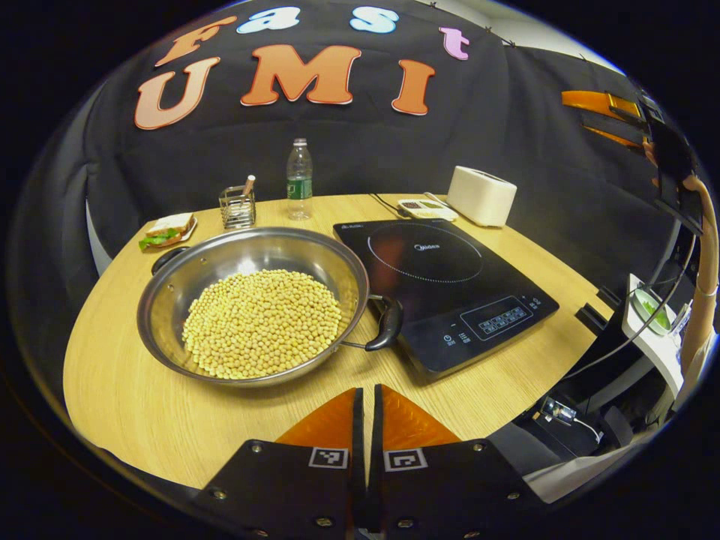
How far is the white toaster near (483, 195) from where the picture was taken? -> Roughly 54.4 centimeters.
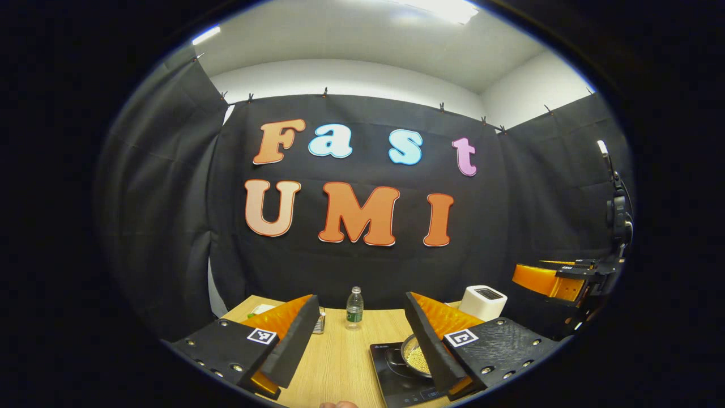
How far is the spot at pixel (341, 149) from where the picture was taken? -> Roughly 84.7 centimeters.
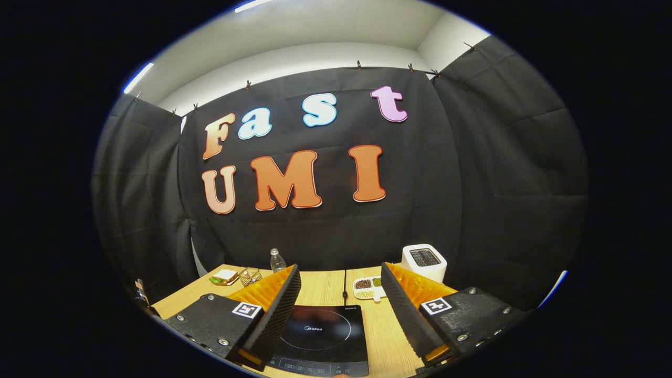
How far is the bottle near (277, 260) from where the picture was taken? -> Roughly 58.9 centimeters.
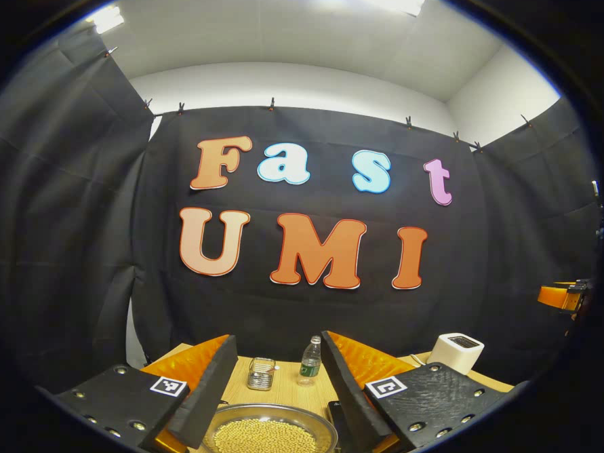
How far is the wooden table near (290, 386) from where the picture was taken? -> Roughly 50.6 centimeters.
